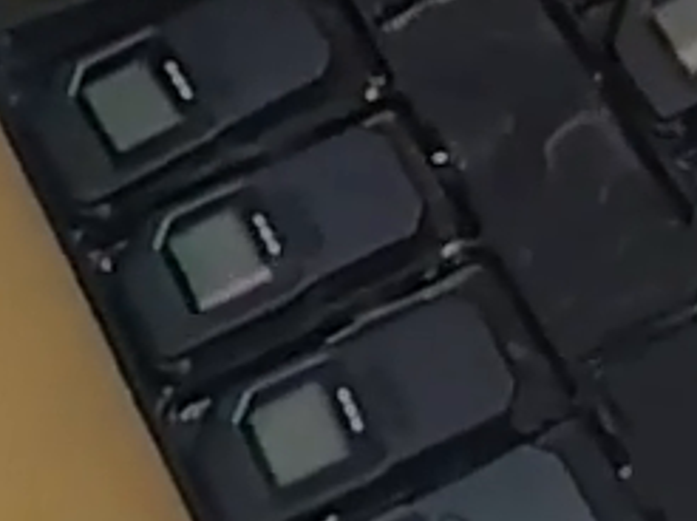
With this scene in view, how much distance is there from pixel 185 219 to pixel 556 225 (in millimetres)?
142

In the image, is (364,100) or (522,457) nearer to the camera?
(522,457)

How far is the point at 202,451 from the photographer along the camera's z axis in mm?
572

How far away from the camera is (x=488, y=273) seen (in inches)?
23.15

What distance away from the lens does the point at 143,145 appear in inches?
23.87

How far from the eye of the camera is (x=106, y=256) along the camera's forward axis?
602 millimetres

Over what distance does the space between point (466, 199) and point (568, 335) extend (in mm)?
68

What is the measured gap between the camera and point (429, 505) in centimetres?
55.6

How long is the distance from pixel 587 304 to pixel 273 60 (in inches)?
6.13

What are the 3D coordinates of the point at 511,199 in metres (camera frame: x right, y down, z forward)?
(0.064, -0.024, 0.615)

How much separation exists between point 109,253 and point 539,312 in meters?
0.163

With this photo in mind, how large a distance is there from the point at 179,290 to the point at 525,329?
0.129 meters

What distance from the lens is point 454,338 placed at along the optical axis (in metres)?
0.580

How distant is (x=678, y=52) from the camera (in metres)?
0.609

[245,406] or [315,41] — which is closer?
[245,406]

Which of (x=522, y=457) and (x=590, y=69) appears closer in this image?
(x=522, y=457)

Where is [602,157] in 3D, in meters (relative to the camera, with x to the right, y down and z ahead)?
(0.099, -0.040, 0.612)

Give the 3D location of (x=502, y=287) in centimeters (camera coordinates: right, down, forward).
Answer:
(5.7, 1.0, 58.6)

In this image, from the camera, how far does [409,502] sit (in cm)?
55.6

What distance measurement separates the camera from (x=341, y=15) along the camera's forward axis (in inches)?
24.93

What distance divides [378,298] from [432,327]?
0.026 meters
